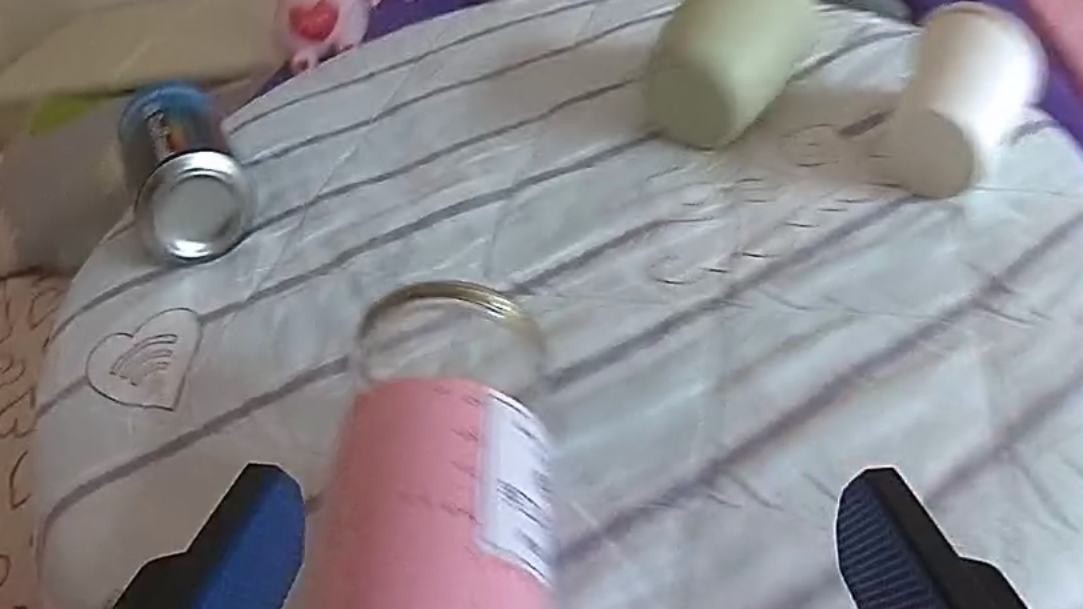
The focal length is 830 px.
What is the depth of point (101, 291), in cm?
39.8
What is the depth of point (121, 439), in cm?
31.4
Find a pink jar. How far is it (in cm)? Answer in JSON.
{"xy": [430, 576], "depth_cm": 18.8}
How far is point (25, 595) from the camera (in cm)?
72.4
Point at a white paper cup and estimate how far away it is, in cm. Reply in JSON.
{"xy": [978, 76], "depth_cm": 36.2}
